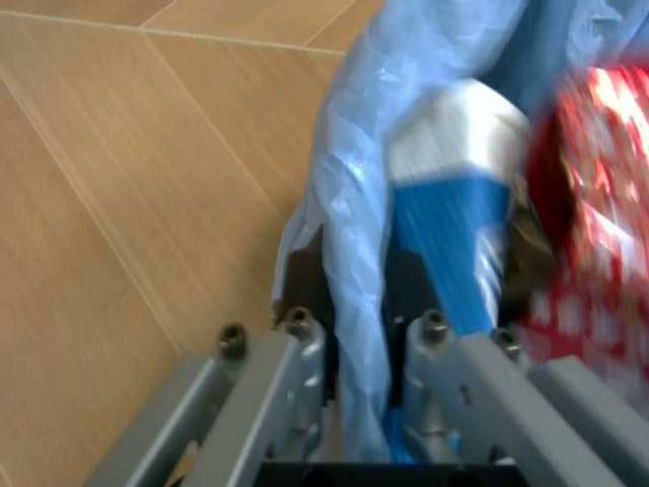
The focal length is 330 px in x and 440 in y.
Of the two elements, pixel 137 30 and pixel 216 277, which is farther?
pixel 137 30

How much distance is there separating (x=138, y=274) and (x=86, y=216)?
0.073 metres

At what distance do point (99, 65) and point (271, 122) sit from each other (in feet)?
0.669

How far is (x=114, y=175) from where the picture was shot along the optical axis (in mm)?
343

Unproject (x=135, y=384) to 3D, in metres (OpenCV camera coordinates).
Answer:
(-0.166, 0.093, 0.291)

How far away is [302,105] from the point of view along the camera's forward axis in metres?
0.392

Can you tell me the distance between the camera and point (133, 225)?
0.330 meters

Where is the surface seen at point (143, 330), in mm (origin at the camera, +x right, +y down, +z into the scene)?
(-166, 59, 304)

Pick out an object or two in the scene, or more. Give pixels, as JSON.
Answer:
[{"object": "blue liner", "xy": [354, 203]}, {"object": "red can", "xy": [598, 183]}, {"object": "blue-white can", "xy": [456, 203]}]

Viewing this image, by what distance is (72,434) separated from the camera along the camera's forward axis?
0.275 metres

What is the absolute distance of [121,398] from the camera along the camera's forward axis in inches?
11.28

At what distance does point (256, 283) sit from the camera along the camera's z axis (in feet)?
1.076

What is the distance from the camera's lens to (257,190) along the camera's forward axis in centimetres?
35.6

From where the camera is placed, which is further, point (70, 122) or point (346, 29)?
point (346, 29)

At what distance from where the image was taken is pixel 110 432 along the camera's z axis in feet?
0.913

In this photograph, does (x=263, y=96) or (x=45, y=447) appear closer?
(x=45, y=447)

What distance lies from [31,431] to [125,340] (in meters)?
0.084
